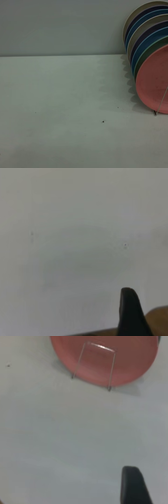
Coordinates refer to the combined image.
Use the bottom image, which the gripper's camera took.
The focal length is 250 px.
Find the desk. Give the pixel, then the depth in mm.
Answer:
(49, 436), 465 mm

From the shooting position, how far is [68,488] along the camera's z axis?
42.1 cm

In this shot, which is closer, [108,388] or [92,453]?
[92,453]

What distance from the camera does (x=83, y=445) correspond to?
46.6 cm

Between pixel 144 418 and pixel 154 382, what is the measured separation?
0.343 ft

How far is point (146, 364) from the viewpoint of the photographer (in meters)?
0.512

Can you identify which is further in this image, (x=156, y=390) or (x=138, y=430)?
(x=156, y=390)

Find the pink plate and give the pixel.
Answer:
[128,353]

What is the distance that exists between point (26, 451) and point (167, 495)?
0.257 metres

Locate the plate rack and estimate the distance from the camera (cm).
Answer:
(112, 367), 54.3 cm

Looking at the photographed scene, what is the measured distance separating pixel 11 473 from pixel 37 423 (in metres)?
0.105

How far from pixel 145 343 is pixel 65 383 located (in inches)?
6.89

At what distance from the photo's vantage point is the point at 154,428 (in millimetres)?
509

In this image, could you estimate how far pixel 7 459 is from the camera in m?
0.431

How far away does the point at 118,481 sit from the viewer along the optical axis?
1.449 feet

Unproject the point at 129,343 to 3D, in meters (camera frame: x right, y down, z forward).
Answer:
(0.089, -0.151, 0.505)

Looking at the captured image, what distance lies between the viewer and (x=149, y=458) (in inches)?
18.66

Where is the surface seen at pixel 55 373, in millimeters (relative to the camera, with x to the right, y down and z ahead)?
(-61, -99, 543)

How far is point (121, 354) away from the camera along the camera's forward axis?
1.735 ft
